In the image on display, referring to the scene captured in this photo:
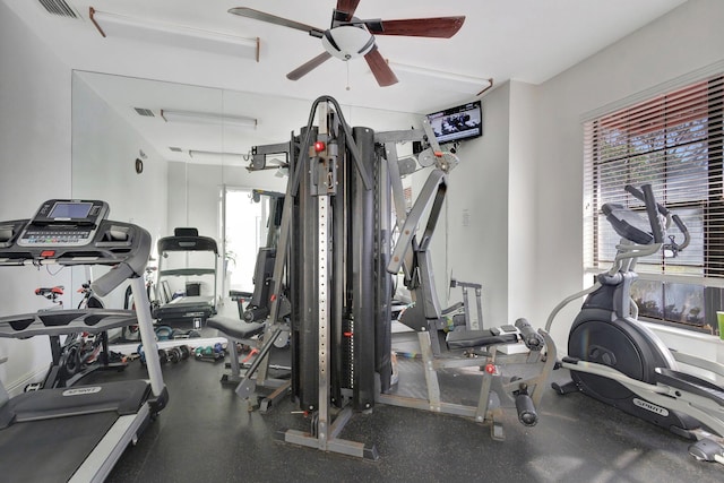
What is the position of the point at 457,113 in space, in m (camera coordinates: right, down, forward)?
(1.26, -1.68, 4.07)

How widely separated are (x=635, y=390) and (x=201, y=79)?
15.8 ft

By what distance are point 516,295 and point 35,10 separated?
5.02 meters

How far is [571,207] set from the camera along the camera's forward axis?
3.18 meters

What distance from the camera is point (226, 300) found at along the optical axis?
5.23 meters

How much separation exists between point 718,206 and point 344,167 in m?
2.67

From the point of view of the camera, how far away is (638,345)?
208 centimetres

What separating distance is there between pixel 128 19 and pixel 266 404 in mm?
3175

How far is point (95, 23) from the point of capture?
2.45 metres

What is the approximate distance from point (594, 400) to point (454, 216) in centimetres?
258

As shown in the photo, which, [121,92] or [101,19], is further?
[121,92]

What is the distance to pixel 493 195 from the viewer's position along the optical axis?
3697 mm

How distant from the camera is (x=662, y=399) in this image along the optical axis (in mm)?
1918

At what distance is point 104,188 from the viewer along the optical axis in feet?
12.2

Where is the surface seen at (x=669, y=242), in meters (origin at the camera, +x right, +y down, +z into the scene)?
(2.16, 0.01, 2.17)

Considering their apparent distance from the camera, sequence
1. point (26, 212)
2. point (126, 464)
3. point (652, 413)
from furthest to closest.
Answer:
1. point (26, 212)
2. point (652, 413)
3. point (126, 464)

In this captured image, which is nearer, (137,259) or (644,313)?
(137,259)

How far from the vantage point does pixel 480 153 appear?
155 inches

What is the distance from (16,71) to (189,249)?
222cm

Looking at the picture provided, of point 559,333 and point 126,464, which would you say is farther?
point 559,333

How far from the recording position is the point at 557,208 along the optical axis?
10.9 ft

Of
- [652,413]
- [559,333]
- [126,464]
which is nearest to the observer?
[126,464]

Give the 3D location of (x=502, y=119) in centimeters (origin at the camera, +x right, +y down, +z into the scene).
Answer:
(163, -141, 356)
